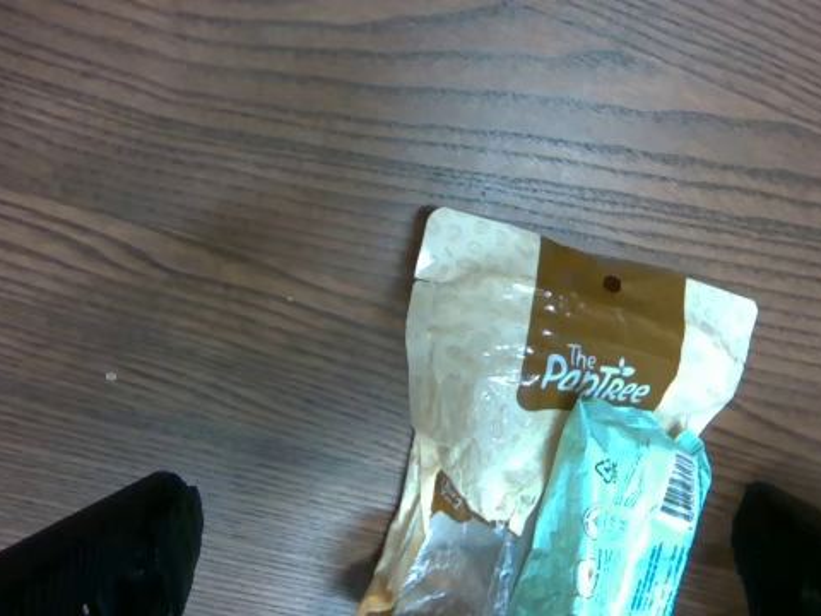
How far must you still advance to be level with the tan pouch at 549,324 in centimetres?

10.8 cm

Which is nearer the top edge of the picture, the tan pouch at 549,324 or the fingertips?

the tan pouch at 549,324

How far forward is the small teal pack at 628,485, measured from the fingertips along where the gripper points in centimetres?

8.1 cm

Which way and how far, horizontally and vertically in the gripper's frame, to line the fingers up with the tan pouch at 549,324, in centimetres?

right 3.2 cm; down 2.1 cm

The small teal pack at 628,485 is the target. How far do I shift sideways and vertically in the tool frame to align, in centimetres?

right 6.1 cm; down 7.3 cm

